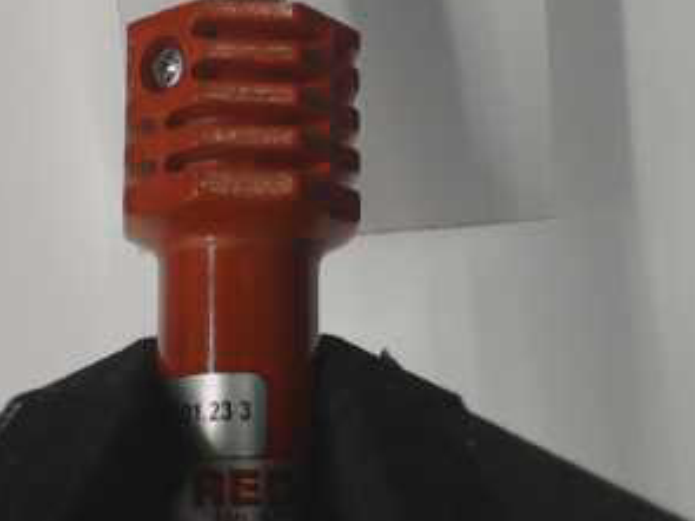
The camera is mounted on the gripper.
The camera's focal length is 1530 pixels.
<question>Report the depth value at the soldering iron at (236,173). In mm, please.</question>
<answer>148</answer>
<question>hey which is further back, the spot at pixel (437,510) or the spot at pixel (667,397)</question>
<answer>spot at pixel (667,397)</answer>
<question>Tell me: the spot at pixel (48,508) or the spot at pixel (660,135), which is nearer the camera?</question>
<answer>spot at pixel (48,508)</answer>
